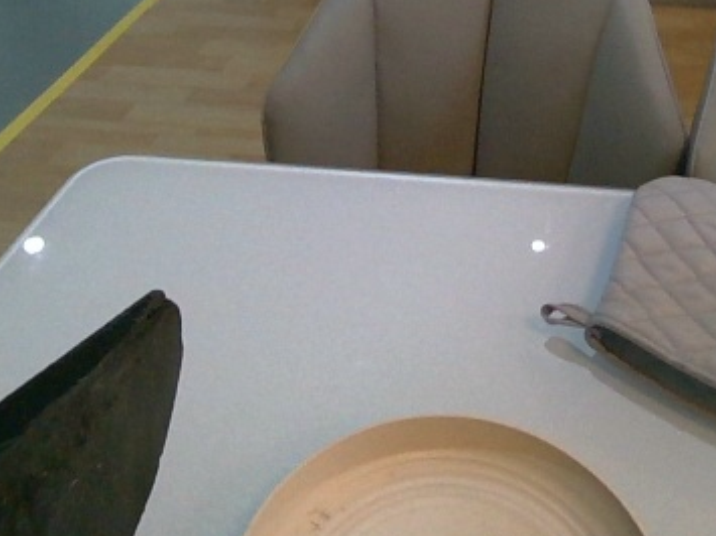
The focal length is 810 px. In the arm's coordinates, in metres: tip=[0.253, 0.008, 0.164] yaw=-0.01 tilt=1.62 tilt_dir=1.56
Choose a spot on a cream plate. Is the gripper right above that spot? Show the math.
Cream plate: at (380, 532)
Spot straight below the gripper: below the picture
Offset right in the picture ~ -0.027 m
Offset up in the picture ~ 0.223 m
Picture right, in the arm's axes = (cos(yaw), sin(yaw)) = (cos(-0.01), sin(-0.01)) = (1.000, -0.010)
Picture up, in the arm's axes = (-sin(yaw), cos(yaw)) = (0.010, 1.000)
Move = offset right * picture right + offset up * picture up = -0.027 * (1.000, -0.010) + 0.223 * (0.010, 1.000) = (-0.025, 0.223) m
New position = tip + move = (0.253, 0.008) + (-0.025, 0.223) = (0.228, 0.231) m
Distance to move = sqrt((-0.025)**2 + 0.223**2) = 0.224 m
Lined up (within 0.02 m)? 0.224 >= 0.02, so no
